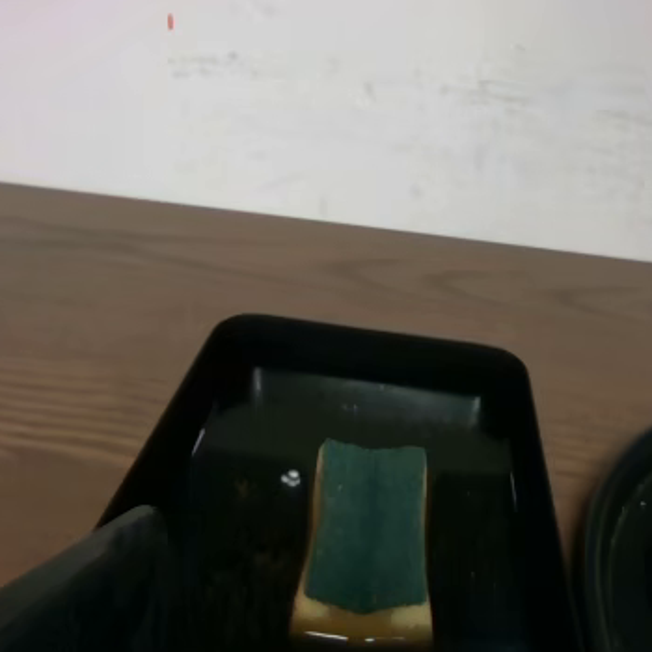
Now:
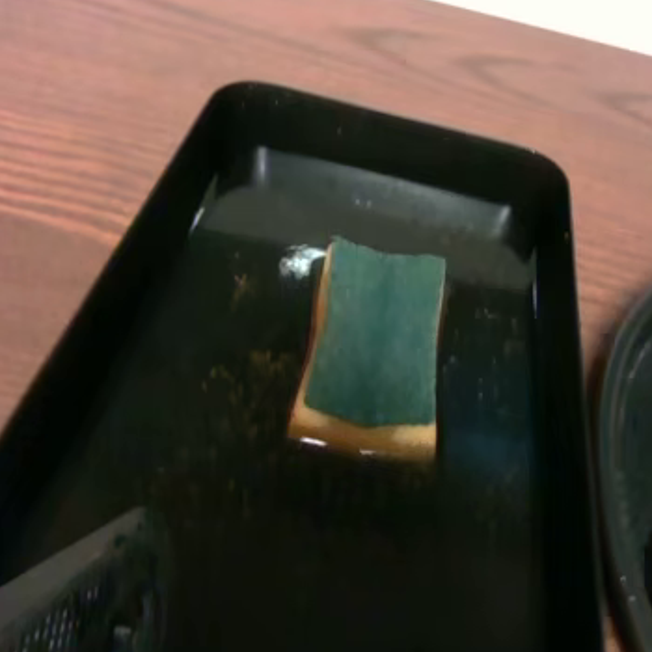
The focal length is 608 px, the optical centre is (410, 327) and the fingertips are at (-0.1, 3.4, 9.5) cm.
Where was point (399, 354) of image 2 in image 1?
[390, 539]
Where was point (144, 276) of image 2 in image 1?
[154, 492]
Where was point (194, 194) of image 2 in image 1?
[199, 414]
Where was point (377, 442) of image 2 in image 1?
[376, 628]
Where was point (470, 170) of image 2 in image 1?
[441, 369]
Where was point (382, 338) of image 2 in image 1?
[373, 526]
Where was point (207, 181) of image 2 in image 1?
[211, 402]
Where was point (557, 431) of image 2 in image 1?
[546, 600]
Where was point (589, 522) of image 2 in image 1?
out of view
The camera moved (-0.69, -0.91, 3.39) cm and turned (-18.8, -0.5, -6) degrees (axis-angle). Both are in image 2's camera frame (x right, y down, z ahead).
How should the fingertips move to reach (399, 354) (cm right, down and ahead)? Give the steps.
In image 1: (390, 539)
Lens distortion: small
Corrected for the turn = (390, 539) rotated by (18.8, 0.5, 6) degrees = (386, 329)
Shift in y = 329 - 354 = -25 px
Pixels from centre = 329 - 327 = 2 px
Depth = (focal length · move down - pixels from centre · move ahead) / shift = (608 · (-0.91) - 2 · 3.39) / (-25) = (-553.28 - 6.78) / (-25) = -560.06 / (-25) = 22.4 cm
Right of the camera = (x - centre x) · depth / focal length = (399 - 410) · 22.4 / 608 = -0.4 cm
Down from the camera = (y - centre y) · depth / focal length = (354 - 327) · 22.4 / 608 = 1.0 cm
Offset = (right, down, depth) - fingertips = (-0.4, 1.0, 22.4) - (-0.1, 3.4, 9.5) = (-0.3, -2.4, 12.9) cm
Between the fingers? no
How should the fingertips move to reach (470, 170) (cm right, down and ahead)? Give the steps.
In image 1: (441, 369)
Lens distortion: small
Corrected for the turn = (441, 369) rotated by (18.8, 0.5, 6) degrees = (453, 170)
Shift in x = 453 - 470 = -17 px
Pixels from centre = 453 - 410 = 43 px
Depth = (focal length · move right - pixels from centre · move ahead) / shift = (608 · (-0.69) - 43 · 3.39) / (-17) = (-419.52 - 145.77) / (-17) = -565.29 / (-17) = 33.3 cm
Right of the camera = (x - centre x) · depth / focal length = (470 - 410) · 33.3 / 608 = 3.3 cm
Down from the camera = (y - centre y) · depth / focal length = (170 - 327) · 33.3 / 608 = -8.6 cm
Offset = (right, down, depth) - fingertips = (3.3, -8.6, 33.3) - (-0.1, 3.4, 9.5) = (3.4, -12.0, 23.8) cm
Between the fingers? no
